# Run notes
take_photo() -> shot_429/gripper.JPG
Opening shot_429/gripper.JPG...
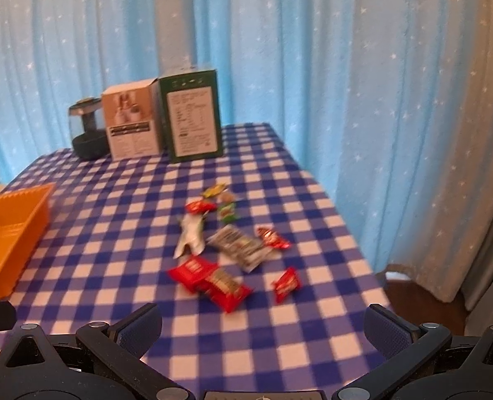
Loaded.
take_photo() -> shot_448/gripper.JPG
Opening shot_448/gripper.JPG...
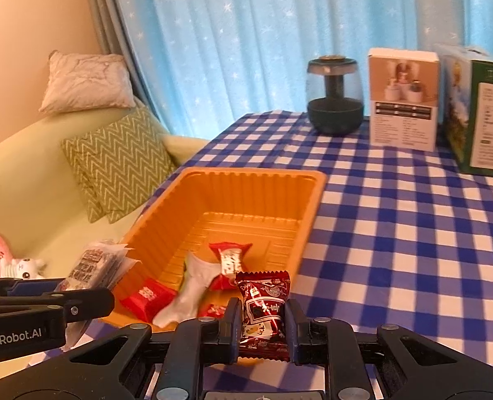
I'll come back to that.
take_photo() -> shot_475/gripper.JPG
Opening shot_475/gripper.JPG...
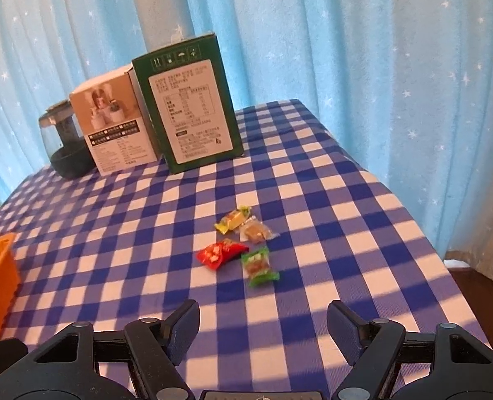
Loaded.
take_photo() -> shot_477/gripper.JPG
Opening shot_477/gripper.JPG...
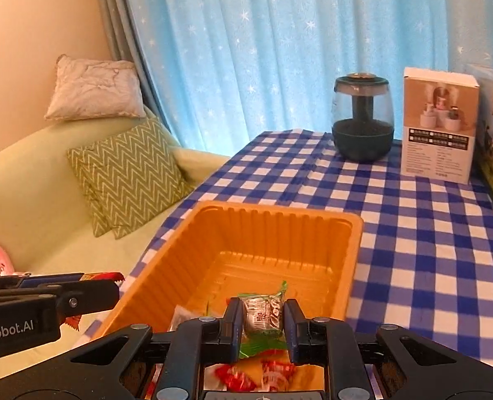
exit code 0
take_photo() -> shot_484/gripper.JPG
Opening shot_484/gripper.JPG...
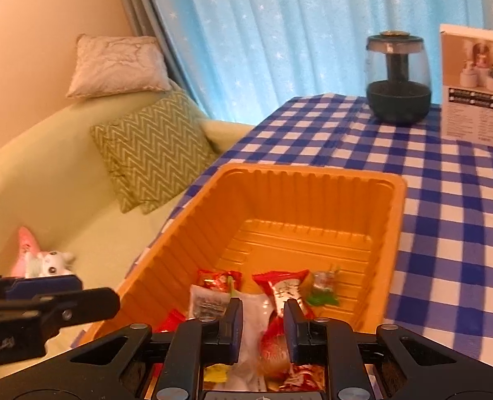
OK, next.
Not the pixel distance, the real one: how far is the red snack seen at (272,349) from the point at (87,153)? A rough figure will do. 115 centimetres
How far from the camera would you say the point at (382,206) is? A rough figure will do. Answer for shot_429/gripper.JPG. 104 centimetres
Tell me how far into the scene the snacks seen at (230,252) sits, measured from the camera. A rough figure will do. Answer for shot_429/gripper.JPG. 41 centimetres
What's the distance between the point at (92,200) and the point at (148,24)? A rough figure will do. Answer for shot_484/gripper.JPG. 89 centimetres
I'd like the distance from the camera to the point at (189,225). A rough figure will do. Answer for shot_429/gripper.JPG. 46 centimetres
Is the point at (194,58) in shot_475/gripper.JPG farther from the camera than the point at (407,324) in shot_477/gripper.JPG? yes
